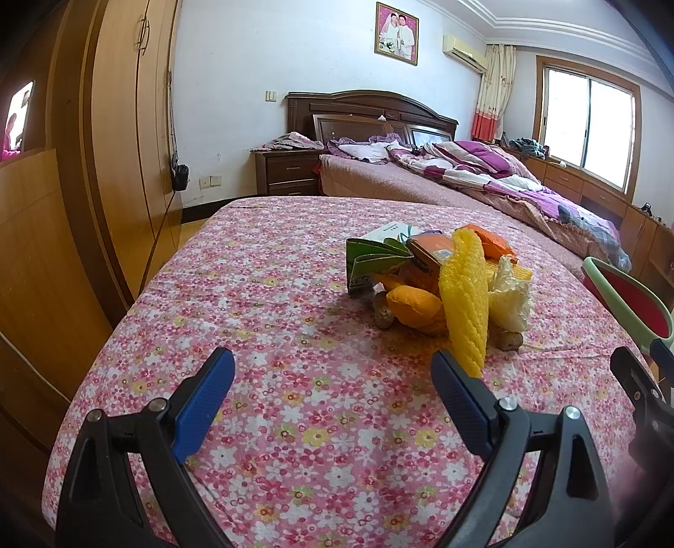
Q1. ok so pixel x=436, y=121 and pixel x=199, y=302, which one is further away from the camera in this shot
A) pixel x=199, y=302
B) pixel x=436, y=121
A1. B) pixel x=436, y=121

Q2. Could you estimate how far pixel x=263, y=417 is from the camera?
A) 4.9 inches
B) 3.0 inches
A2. A) 4.9 inches

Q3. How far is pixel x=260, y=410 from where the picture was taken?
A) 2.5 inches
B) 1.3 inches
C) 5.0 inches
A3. C) 5.0 inches

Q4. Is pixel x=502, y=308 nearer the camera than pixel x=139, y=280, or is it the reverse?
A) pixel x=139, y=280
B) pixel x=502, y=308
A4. B) pixel x=502, y=308

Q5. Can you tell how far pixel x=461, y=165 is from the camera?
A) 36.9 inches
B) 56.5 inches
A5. B) 56.5 inches

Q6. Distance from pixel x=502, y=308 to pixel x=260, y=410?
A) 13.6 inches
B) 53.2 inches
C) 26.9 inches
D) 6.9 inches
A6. D) 6.9 inches

